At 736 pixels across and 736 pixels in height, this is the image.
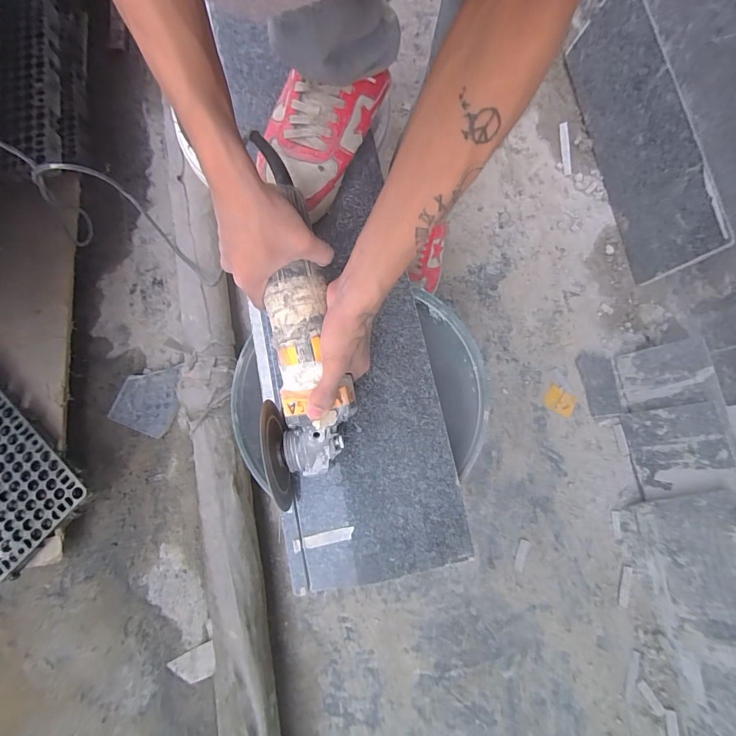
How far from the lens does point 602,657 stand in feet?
2.251

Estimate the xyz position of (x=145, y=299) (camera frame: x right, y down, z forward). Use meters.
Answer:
(-0.468, -0.144, 0.797)

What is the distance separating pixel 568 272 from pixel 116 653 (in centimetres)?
113.6

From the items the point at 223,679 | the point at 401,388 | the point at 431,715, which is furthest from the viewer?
the point at 431,715

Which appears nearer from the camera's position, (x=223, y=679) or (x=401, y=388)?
(x=401, y=388)

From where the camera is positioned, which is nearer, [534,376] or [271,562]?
[271,562]

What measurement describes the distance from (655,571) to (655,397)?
1.052 feet

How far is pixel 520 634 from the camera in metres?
0.692

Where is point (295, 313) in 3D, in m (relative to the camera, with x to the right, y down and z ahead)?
(-0.066, -0.050, 0.344)

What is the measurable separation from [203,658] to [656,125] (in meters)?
1.292

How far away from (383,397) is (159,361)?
558 mm

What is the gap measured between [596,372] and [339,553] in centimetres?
64.2

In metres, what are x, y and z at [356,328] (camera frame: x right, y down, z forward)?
(-0.010, -0.035, 0.335)

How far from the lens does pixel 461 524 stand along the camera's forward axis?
40.4cm

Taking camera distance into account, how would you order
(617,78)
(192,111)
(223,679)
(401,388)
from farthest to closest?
(617,78) > (223,679) > (401,388) > (192,111)

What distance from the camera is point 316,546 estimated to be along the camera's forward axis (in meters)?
0.397

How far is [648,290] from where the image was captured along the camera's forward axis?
2.600ft

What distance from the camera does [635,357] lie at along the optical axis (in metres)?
0.751

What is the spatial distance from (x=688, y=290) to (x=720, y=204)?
15.9cm

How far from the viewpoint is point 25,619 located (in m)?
0.676

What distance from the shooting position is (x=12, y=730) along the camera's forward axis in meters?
0.649

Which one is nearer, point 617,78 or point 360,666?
point 360,666

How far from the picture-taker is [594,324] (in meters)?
0.790
